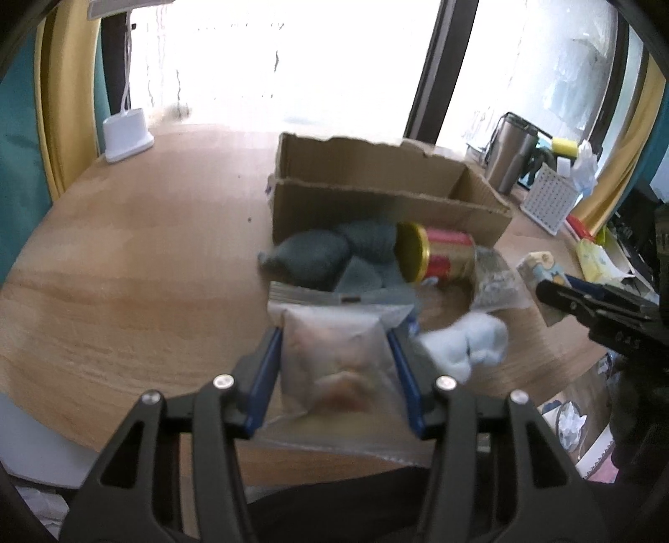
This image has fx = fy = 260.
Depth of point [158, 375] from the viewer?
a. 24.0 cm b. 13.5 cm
b. 13.5 cm
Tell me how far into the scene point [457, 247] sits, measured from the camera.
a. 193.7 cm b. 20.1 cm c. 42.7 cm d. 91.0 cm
b. 20.1 cm
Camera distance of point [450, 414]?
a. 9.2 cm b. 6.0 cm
b. 6.0 cm
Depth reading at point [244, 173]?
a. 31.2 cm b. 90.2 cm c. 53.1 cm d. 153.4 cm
a. 31.2 cm
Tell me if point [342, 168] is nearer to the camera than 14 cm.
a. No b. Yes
a. No
